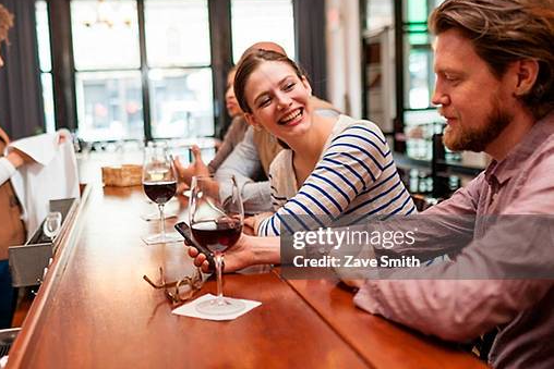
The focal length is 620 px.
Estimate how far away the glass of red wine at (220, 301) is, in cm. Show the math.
Endpoints: (201, 178), (207, 317)
Physical size ≈ 22.7 cm
Size in the image = √((207 - 201)² + (317 - 178)²) = 139 px
Depth = focal length · physical size / size in the image = 620 · 22.7 / 139 = 101.3 cm
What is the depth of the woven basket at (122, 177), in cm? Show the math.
Endpoints: (101, 177), (142, 174)
Physical size ≈ 17.7 cm
Size in the image = √((142 - 101)² + (177 - 174)²) = 41 px
Depth = focal length · physical size / size in the image = 620 · 17.7 / 41 = 267.7 cm
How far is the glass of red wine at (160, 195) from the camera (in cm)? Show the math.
Endpoints: (156, 143), (162, 243)
Physical size ≈ 25.6 cm
Size in the image = √((162 - 156)² + (243 - 143)²) = 100 px
Depth = focal length · physical size / size in the image = 620 · 25.6 / 100 = 158.7 cm
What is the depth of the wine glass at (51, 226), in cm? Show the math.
Endpoints: (52, 212), (52, 241)
Physical size ≈ 8.8 cm
Size in the image = 241 - 212 = 29 px
Depth = focal length · physical size / size in the image = 620 · 8.8 / 29 = 188.1 cm
